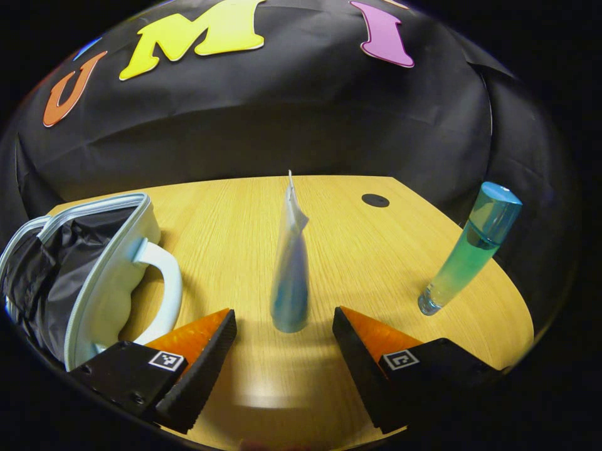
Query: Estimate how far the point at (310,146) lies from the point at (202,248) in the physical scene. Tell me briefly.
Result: Roughly 309 millimeters.
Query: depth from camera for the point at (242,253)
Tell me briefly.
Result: Roughly 215 millimeters from the viewpoint.
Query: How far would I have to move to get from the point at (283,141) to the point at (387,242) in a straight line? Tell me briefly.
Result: Estimated: 290 millimeters.
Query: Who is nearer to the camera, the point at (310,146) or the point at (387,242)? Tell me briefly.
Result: The nearer one is the point at (387,242).
